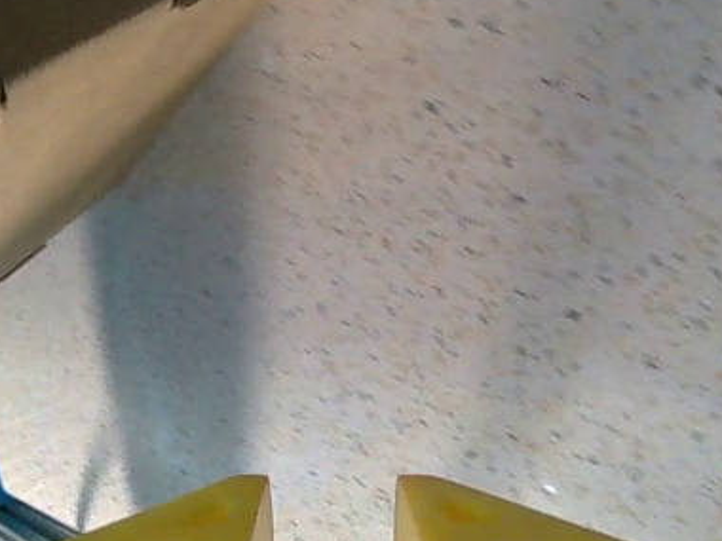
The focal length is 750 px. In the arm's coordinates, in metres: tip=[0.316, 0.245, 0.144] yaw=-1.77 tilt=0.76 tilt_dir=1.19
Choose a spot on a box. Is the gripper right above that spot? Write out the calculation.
Box: at (29, 2)
Going straight down, the gripper lands at: (696, 244)
Offset right in the picture: about -0.088 m
Offset up in the picture: about 0.060 m
Picture right, in the arm's axes = (cos(yaw), sin(yaw)) = (cos(-1.77), sin(-1.77)) = (-0.198, -0.980)
Picture up, in the arm's axes = (-sin(yaw), cos(yaw)) = (0.980, -0.198)
Move = offset right * picture right + offset up * picture up = -0.088 * (-0.198, -0.980) + 0.060 * (0.980, -0.198) = (0.076, 0.074) m
Target = tip + move = (0.316, 0.245) + (0.076, 0.074) = (0.392, 0.319) m
Distance to move = sqrt(0.076^2 + 0.074^2) = 0.106 m
Lined up (within 0.02 m)? 0.106 >= 0.02, so no
